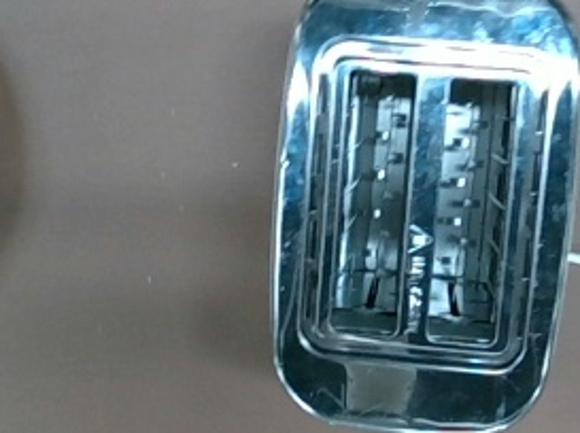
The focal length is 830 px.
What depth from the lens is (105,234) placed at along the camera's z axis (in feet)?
2.12

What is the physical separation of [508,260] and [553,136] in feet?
0.23

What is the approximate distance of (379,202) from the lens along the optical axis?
0.53 meters

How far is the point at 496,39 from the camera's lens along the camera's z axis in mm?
404

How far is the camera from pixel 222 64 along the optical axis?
61.2 cm

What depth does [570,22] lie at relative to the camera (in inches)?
15.74

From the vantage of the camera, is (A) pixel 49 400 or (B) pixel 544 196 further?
(A) pixel 49 400

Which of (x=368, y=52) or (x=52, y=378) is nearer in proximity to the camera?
(x=368, y=52)

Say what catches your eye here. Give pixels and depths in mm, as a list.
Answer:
- toaster [432,215]: 426 mm

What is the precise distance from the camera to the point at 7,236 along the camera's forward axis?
0.66m

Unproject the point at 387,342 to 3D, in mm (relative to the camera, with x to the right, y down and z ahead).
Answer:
(53, 67, 441)

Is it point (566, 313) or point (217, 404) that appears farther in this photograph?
point (217, 404)

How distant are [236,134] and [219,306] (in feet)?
0.43

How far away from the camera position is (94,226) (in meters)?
0.65

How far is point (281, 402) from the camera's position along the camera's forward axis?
641 mm

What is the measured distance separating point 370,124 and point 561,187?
158mm

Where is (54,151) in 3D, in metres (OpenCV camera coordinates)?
(-0.177, -0.050, 0.643)

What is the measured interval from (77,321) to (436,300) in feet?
1.00
